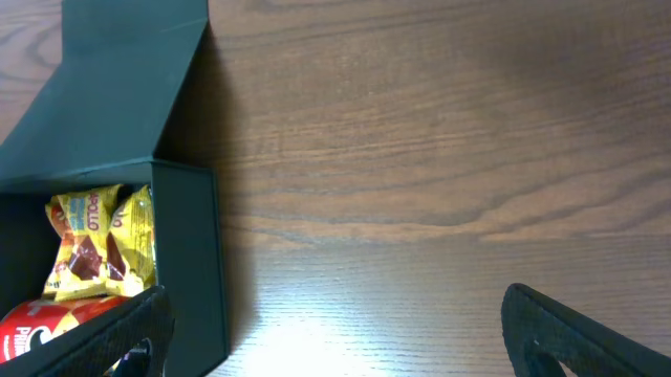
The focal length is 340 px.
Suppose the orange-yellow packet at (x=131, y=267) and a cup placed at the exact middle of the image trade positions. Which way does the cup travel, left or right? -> left
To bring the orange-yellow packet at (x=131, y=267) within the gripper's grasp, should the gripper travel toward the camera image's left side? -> yes
